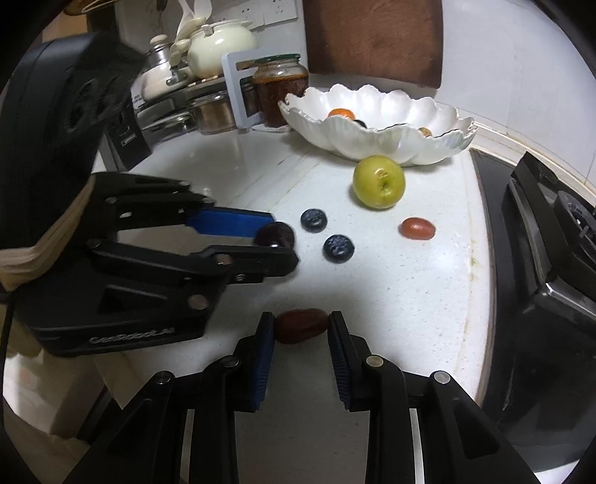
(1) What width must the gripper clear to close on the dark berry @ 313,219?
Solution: 21 millimeters
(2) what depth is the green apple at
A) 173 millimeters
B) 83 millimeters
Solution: A
